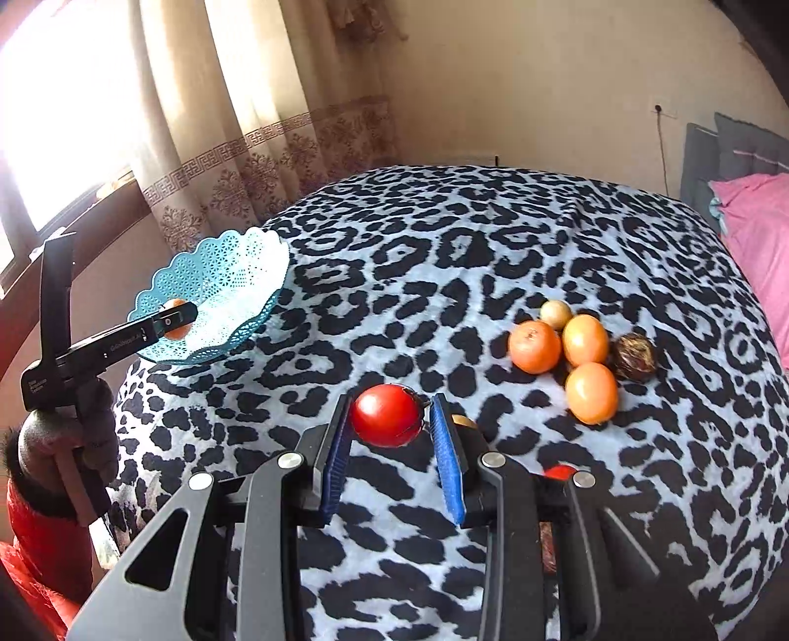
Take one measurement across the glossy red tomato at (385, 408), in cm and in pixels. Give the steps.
True size ≈ 2.5 cm
Edge pixels: (385, 383), (385, 447)
Size in pixels = 447 - 383 = 64 px
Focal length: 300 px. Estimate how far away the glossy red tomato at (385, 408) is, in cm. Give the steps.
Distance = focal length * true size / size in pixels = 300 * 2.5 / 64 = 11.7 cm
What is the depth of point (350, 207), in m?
0.460
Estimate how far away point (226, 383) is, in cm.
25.6
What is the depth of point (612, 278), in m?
0.249
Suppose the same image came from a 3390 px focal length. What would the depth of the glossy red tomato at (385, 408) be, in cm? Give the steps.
Distance = focal length * true size / size in pixels = 3390 * 2.5 / 64 = 132.4 cm
